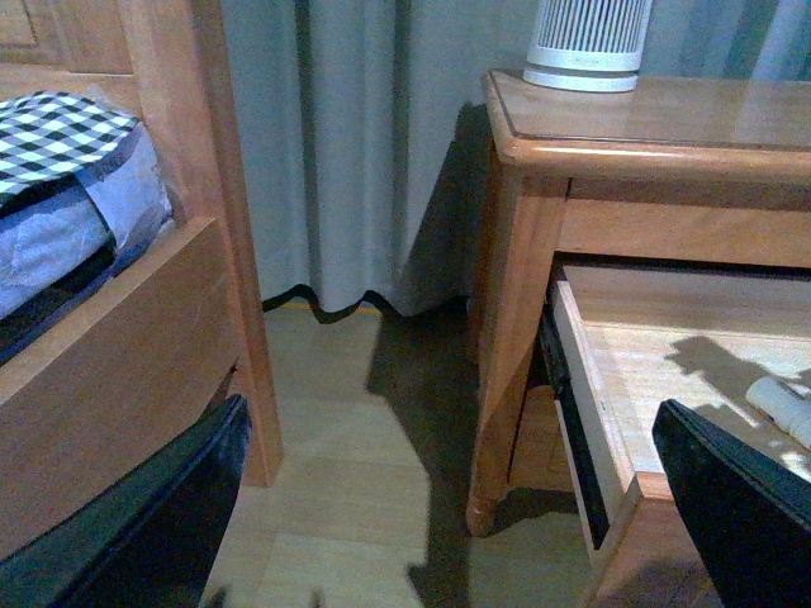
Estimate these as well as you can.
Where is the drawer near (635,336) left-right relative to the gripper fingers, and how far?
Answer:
right: 6.4 in
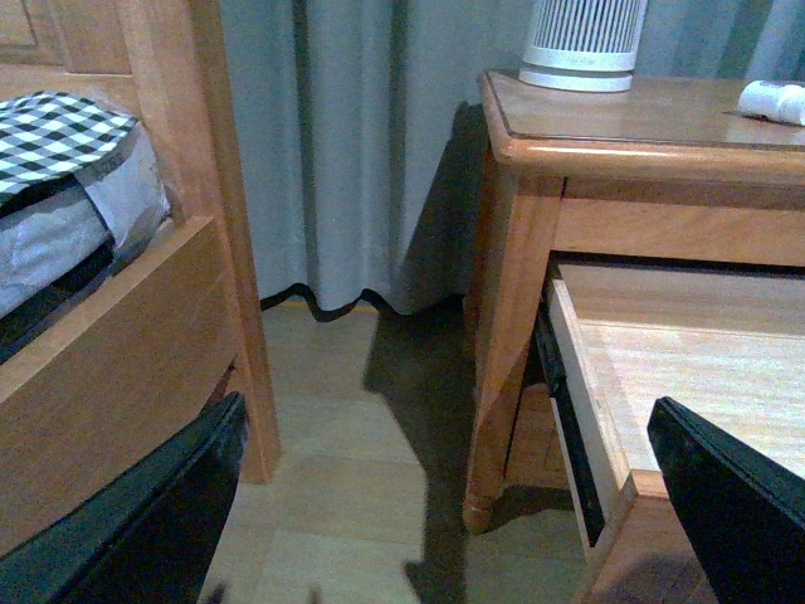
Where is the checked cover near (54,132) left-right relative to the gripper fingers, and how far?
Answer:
left: 10.3 in
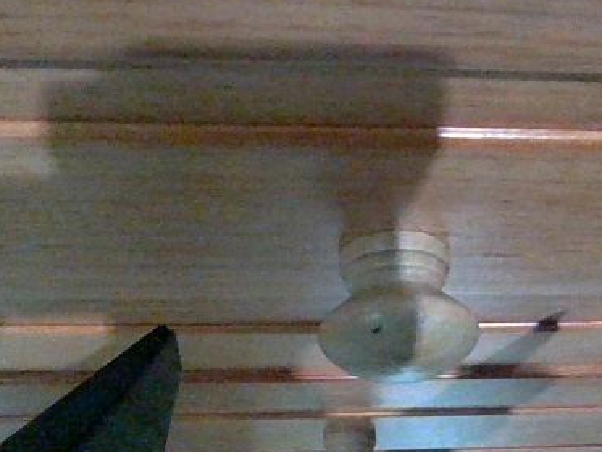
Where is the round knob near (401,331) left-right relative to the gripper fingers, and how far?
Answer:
left: 0.2 in
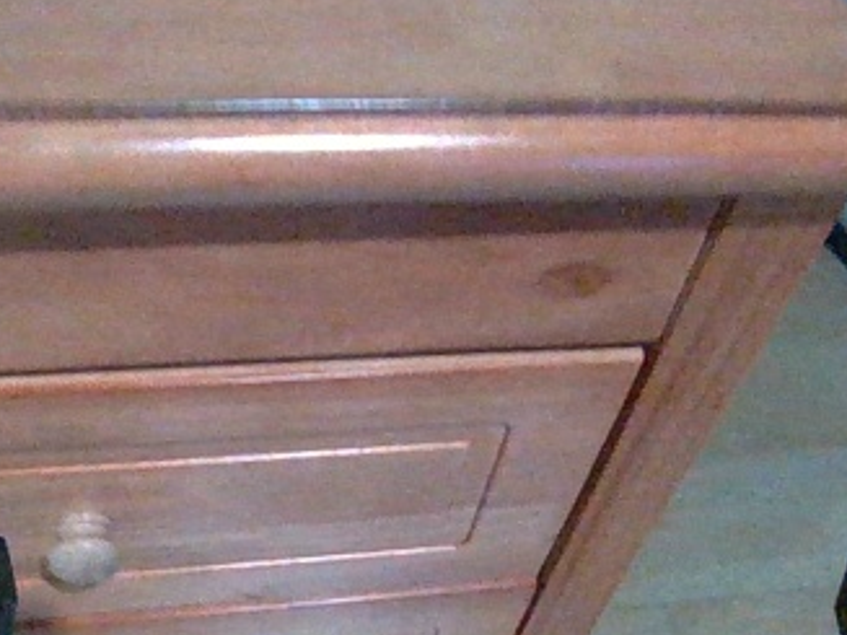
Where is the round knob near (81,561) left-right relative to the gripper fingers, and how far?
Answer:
left: 3.7 in
